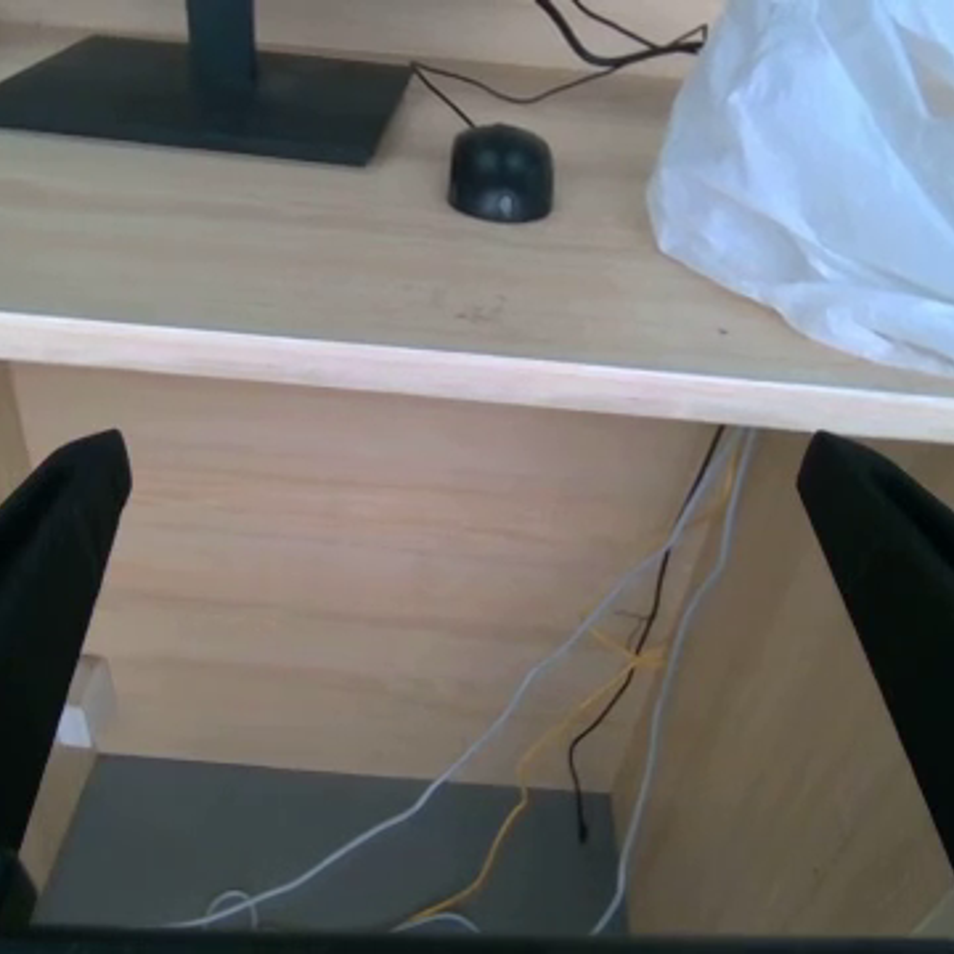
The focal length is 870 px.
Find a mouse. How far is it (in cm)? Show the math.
Position in the image: (499, 160)
Opposite edges: (451, 173), (552, 173)
Size in the image = 552 − 451 = 101 px
Real size ≈ 4.7 cm
Distance = focal length × real size ÷ size in the image = 870 × 4.7 ÷ 101 = 40.5 cm
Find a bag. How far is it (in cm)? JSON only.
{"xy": [942, 181], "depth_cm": 28.4}
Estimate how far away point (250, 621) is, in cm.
99.5
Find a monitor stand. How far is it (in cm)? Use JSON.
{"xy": [205, 94], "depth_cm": 48.8}
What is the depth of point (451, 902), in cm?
103.4
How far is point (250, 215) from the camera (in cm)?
38.3
